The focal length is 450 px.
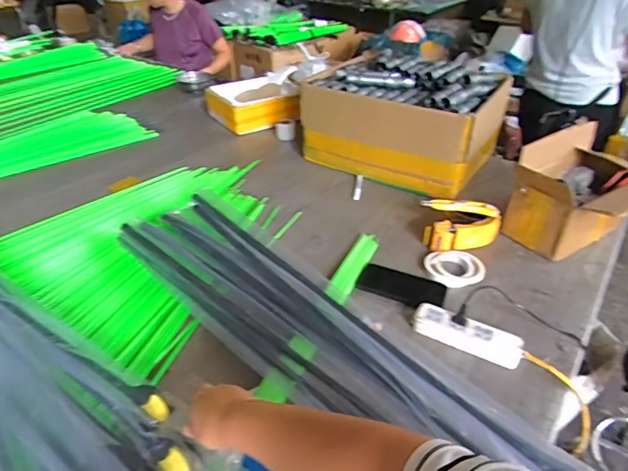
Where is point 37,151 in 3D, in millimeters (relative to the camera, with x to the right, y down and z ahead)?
(-766, -233, 1260)

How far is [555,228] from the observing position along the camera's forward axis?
2.801 feet

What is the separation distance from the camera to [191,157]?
1266 mm

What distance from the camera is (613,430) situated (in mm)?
1236

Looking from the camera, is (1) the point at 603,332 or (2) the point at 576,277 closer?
(2) the point at 576,277

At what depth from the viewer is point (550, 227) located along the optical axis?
0.86 m

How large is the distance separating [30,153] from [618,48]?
1.66 m

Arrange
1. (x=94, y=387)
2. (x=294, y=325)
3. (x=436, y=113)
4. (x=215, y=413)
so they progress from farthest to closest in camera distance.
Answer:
(x=436, y=113) > (x=294, y=325) > (x=94, y=387) > (x=215, y=413)

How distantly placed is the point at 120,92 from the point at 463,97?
1.24 metres

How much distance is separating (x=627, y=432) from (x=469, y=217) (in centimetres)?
80.6

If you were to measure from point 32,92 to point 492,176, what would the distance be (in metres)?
1.65

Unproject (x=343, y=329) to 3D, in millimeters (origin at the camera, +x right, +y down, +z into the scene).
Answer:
(48, 149, 720)

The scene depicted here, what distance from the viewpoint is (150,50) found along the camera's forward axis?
2.22 m

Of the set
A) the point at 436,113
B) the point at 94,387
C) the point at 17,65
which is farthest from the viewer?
the point at 17,65

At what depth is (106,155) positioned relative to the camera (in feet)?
4.28

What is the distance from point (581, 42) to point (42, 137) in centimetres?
158.2

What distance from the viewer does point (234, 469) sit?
50.6 centimetres

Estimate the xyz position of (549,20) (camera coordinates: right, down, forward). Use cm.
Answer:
(70.3, -64.0, 135.4)

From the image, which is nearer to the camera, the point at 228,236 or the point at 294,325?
the point at 294,325

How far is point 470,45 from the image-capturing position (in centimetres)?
260.8

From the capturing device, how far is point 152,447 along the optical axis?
540 millimetres

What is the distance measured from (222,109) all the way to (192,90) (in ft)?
1.04
